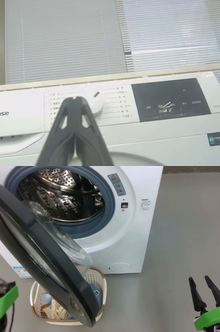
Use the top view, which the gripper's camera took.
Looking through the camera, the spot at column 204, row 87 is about 40.9cm away.
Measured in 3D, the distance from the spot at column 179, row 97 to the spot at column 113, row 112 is 13.2cm.
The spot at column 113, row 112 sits 37.2cm from the camera.
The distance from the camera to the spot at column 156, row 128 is 38.2cm.
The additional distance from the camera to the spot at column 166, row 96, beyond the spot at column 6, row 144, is 6.3cm.
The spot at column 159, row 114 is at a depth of 38.5cm.
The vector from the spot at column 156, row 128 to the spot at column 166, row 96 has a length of 6.3cm.
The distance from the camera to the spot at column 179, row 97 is 39.7cm.
